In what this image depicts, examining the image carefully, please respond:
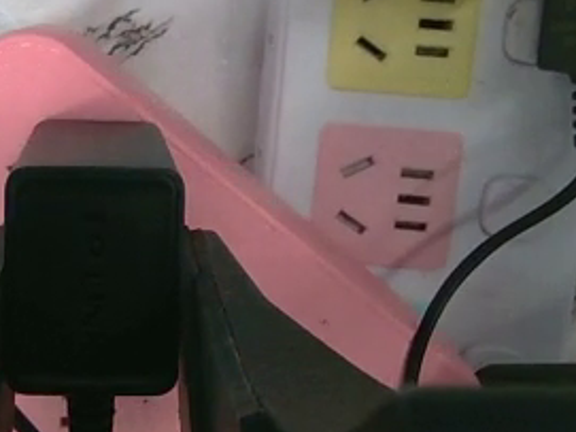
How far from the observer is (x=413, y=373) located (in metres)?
0.185

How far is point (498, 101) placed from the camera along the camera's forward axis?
20.6 cm

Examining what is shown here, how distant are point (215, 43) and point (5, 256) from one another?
0.117 metres

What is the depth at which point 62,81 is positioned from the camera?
0.165 meters

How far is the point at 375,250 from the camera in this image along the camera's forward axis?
210 mm

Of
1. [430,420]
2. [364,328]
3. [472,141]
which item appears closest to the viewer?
[430,420]

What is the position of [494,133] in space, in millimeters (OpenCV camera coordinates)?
(48, -20, 208)

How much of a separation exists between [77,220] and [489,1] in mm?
121

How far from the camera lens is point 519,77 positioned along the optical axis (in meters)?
0.205

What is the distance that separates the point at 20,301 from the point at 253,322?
0.137ft

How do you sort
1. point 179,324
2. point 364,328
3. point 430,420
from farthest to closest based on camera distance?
point 364,328 > point 179,324 > point 430,420

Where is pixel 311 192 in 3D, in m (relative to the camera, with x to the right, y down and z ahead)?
(0.005, -0.006, 0.205)

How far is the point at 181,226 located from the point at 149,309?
0.044 ft

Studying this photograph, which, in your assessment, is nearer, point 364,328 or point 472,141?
point 364,328

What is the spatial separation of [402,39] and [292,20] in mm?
26

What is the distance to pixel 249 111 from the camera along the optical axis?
22.8cm

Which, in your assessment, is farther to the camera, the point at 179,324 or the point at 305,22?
the point at 305,22

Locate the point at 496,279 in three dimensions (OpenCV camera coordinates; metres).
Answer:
(0.051, 0.015, 0.220)

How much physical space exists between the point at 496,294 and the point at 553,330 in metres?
0.019

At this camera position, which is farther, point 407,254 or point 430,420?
point 407,254

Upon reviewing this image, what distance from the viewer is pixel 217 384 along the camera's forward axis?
92 millimetres

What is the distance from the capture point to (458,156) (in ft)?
0.681

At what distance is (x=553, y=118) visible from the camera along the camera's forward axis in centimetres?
20.8
